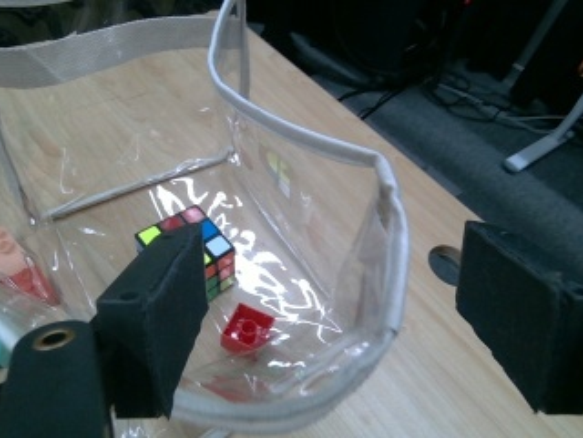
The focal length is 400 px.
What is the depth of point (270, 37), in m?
1.762
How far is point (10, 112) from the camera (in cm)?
43.6
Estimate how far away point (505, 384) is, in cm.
33.7
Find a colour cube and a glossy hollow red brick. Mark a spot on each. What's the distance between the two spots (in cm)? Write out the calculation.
Colour cube: pixel (219, 250), depth ≈ 30.0 cm
Glossy hollow red brick: pixel (246, 333), depth ≈ 31.2 cm
Gap across the image ≈ 6.8 cm
Depth gap = 31.2 − 30.0 = 1.2 cm
Total distance = √(gap across the image² + depth gap²) = √(6.8² + 1.2²) = 6.9 cm
